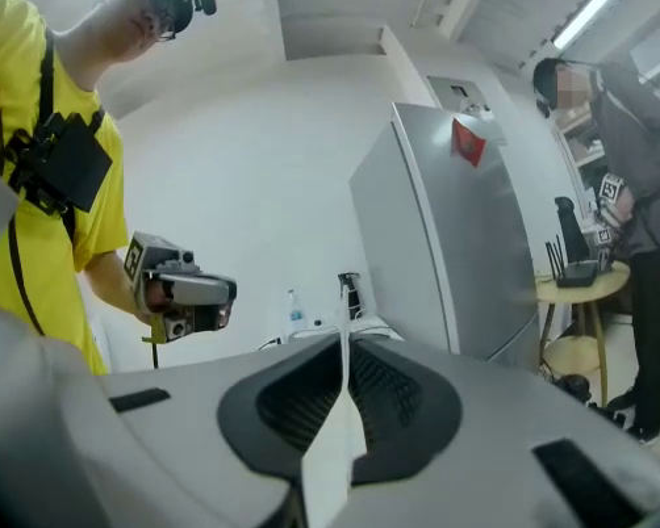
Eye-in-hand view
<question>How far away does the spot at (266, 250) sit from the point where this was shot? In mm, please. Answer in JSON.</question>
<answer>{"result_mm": 1098}</answer>
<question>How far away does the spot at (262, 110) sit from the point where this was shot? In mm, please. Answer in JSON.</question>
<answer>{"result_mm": 1118}</answer>
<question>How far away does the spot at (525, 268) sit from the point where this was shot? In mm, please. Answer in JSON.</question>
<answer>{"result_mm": 566}</answer>
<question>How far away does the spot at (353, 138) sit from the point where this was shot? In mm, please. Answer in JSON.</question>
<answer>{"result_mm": 1126}</answer>
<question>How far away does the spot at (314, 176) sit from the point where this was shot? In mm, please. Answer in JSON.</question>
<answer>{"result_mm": 1114}</answer>
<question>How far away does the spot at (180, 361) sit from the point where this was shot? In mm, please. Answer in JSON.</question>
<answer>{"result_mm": 1055}</answer>
